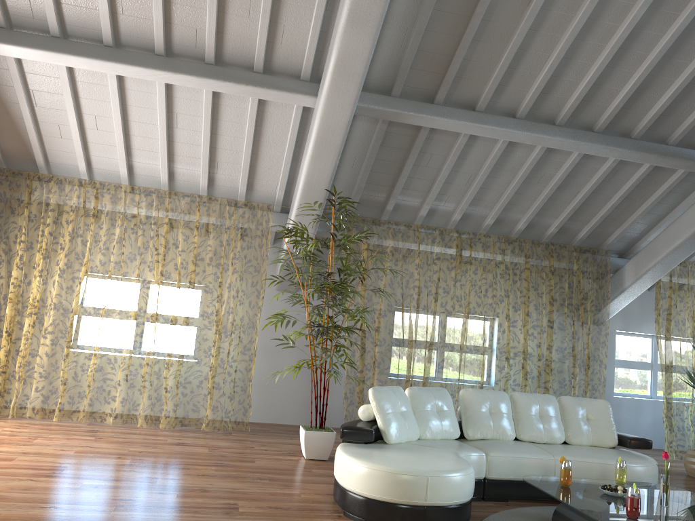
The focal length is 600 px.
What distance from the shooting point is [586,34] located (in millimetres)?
5183

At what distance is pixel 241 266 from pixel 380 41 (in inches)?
347

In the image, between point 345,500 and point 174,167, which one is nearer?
point 345,500

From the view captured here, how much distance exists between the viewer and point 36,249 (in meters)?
14.6

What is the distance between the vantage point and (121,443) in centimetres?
545

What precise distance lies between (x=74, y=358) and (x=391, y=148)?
33.6ft

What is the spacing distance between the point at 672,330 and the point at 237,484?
11.3 metres

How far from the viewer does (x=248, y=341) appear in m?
13.2

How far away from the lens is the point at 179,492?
13.3 ft

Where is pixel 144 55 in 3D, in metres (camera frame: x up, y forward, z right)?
(1.78, 5.21, -1.76)

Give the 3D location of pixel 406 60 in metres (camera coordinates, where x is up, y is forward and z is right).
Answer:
(1.77, 5.32, 0.52)

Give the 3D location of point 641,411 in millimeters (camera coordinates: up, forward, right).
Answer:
(-2141, 8535, 4162)

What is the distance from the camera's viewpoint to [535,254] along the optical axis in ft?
41.3

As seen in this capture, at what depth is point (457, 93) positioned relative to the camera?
18.8 ft

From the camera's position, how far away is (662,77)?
220 inches

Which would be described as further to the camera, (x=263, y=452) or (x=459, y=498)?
(x=263, y=452)

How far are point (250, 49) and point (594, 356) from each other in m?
10.4

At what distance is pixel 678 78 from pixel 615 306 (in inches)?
136

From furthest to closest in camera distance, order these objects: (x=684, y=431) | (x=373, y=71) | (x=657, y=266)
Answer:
(x=684, y=431)
(x=657, y=266)
(x=373, y=71)

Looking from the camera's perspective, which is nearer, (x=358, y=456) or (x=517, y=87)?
(x=358, y=456)

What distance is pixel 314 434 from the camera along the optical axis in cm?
549

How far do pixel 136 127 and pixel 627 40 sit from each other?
15.3 feet

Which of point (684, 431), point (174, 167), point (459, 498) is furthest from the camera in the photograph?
point (684, 431)
